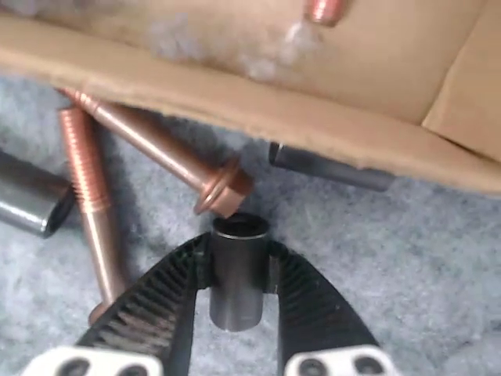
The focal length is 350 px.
(1) Edge to edge, how wide is the dark sleeve in centimetres? Use a full sentence.
Solution: The dark sleeve measures 1.8 centimeters across.
(2) What distance is the dark sleeve from the camera at in centimetres? Use a full sentence.
Solution: The distance between the lens and the dark sleeve is 10.8 centimeters.
(3) In the real world, how long is the dark sleeve in centimetres? Use a full sentence.
Solution: Judging from the image, the dark sleeve is about 3.9 centimeters long.
(4) Range to the copper bolt in centimetres? Use a full sentence.
Solution: The distance from the camera to the copper bolt is 9.2 centimeters.
